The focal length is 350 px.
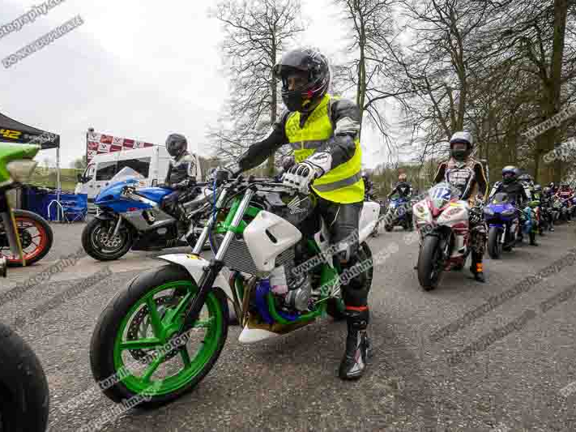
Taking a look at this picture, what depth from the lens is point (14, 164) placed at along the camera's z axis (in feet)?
3.52

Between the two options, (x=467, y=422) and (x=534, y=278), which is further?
(x=534, y=278)

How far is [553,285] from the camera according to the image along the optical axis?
4367mm

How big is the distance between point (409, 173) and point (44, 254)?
17.1 metres

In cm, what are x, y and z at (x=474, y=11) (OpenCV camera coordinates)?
(544, -595, 1020)

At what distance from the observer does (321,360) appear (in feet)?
7.48

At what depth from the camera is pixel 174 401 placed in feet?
5.79

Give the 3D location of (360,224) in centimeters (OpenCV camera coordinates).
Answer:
(56, 7, 273)

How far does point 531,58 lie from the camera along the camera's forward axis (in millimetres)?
10911

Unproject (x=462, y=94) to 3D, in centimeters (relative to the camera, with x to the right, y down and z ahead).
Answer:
(599, -415, 1196)

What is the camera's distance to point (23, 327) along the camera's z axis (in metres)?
2.71

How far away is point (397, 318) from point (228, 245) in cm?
193

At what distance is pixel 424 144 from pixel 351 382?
1551 cm

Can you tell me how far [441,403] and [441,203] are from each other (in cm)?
289

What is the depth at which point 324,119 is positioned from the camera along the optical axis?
2.36 meters

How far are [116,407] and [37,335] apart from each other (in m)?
1.32

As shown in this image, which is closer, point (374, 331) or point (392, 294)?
point (374, 331)

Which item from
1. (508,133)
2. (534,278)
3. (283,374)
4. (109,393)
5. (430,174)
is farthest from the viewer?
(430,174)

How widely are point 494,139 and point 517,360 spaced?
13.4m

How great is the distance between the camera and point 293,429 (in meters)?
1.61

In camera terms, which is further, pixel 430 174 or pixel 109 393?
pixel 430 174

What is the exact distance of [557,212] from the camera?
48.3ft

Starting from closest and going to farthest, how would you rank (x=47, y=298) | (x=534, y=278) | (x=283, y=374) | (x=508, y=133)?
(x=283, y=374), (x=47, y=298), (x=534, y=278), (x=508, y=133)
